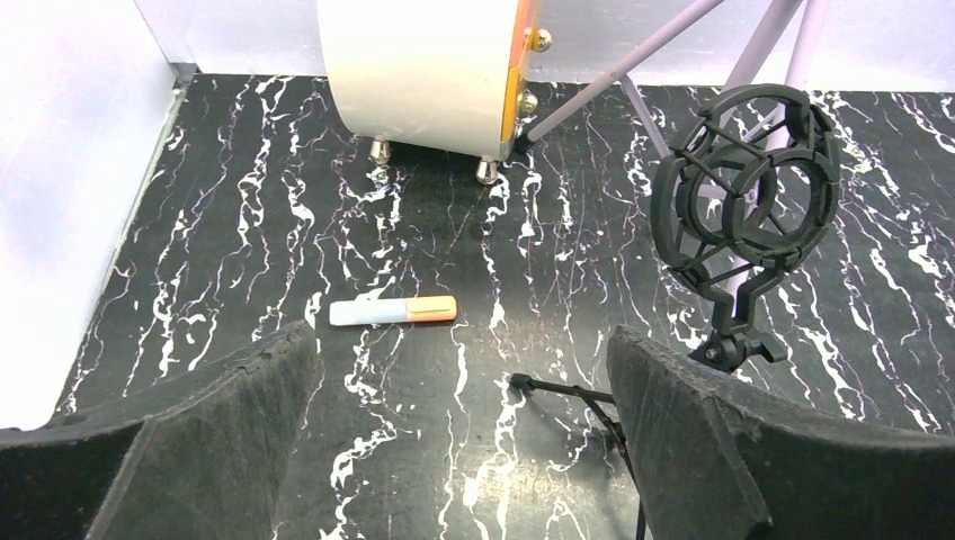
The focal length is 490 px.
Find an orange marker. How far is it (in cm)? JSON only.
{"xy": [429, 308], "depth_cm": 45.6}
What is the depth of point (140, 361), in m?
0.431
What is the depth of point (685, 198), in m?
0.222
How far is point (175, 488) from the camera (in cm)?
7.8
